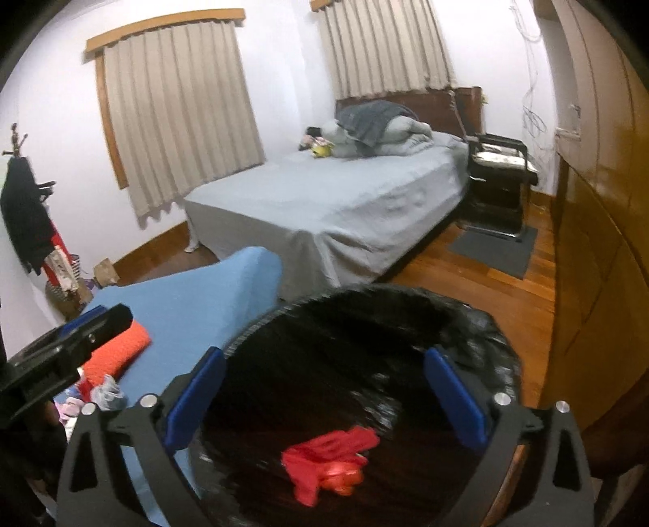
[request] Between the spot at pixel (x=239, y=403) and the spot at pixel (x=431, y=465), which is further from where the shot was taken?
[reply] the spot at pixel (x=239, y=403)
[request] Tell me how far into the scene the spot at pixel (x=257, y=208) sits, measured from the camera.
[reply] 1016 millimeters
[request] Which is at a greater distance from the camera, the spot at pixel (x=332, y=82) or the spot at pixel (x=409, y=369)?
[reply] the spot at pixel (x=332, y=82)
